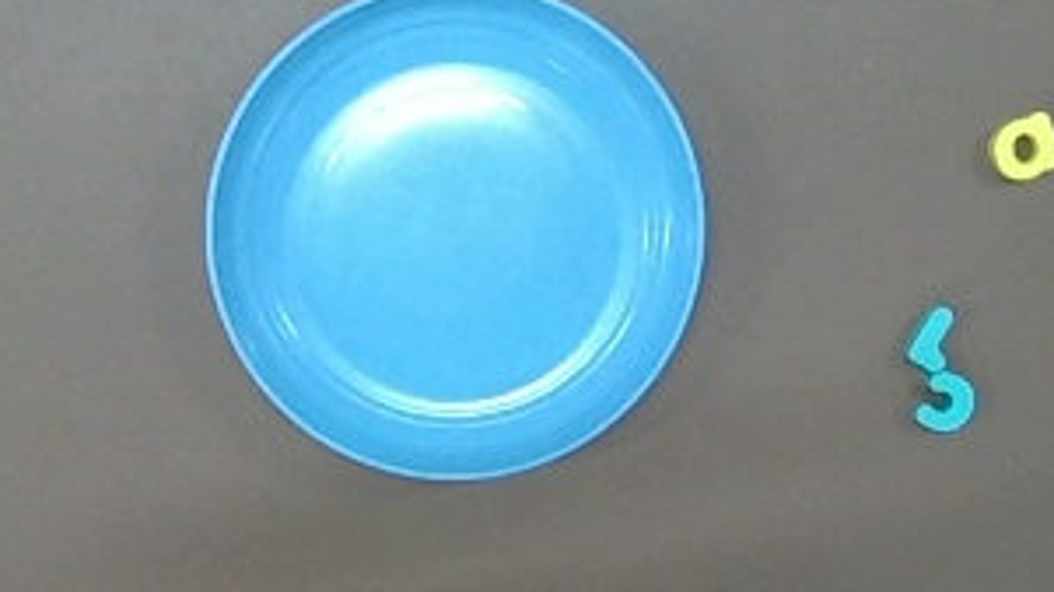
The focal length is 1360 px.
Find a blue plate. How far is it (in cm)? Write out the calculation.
Location: (460, 194)
Edges: (208, 229), (702, 229)
Size in the image = 702 - 208 = 494 px
Physical size ≈ 19.5 cm
Depth = focal length × physical size / size in the image = 1360 × 19.5 / 494 = 53.7 cm
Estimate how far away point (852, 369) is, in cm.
56.8
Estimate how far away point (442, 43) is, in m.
0.537
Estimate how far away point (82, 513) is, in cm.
58.8
